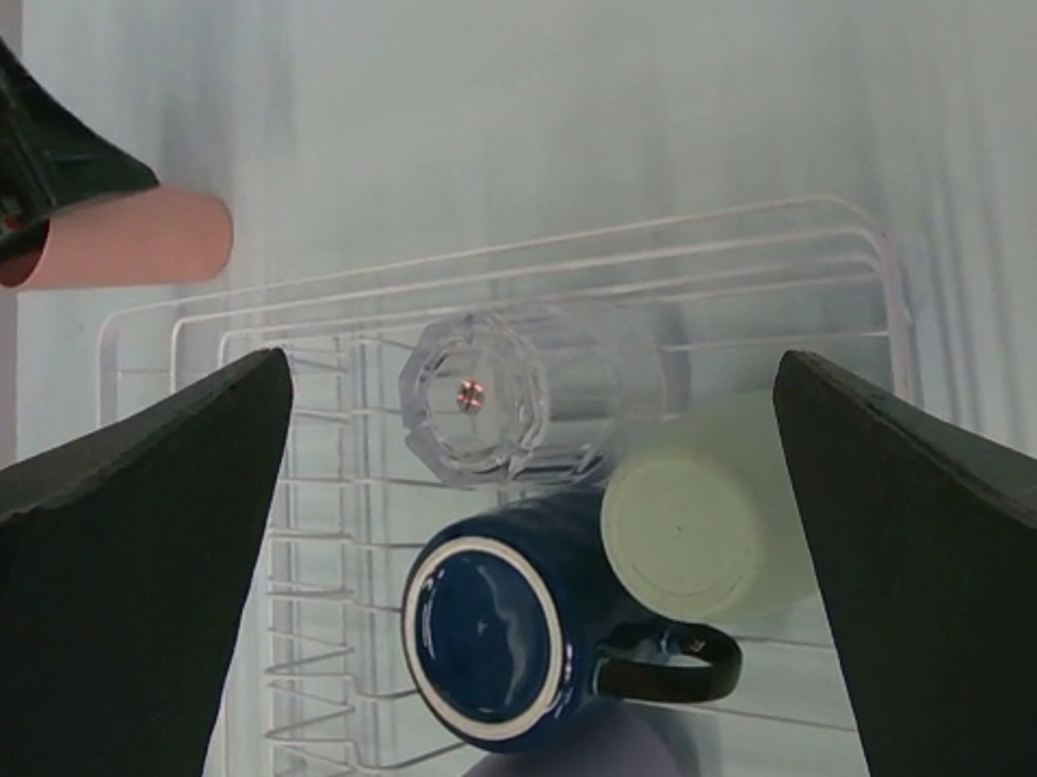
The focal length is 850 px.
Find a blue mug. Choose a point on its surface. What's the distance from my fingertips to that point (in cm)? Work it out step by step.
Where the fingertips would meet: pixel (531, 368), depth ≈ 14.9 cm
Blue mug: pixel (524, 633), depth ≈ 29.6 cm
Ahead = object depth − fingertip depth = 29.6 − 14.9 = 14.7 cm
Right of the fingertips ≈ -0.3 cm
Down from the fingertips ≈ 11.0 cm
Distance = √(ahead² + right² + down²) = √(14.7² + (-0.3)² + 11.0²) = 18.4 cm
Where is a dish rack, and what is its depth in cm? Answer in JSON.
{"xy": [737, 286], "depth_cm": 37.2}
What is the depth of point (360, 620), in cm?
48.3
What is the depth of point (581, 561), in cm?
30.5
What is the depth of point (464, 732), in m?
0.304
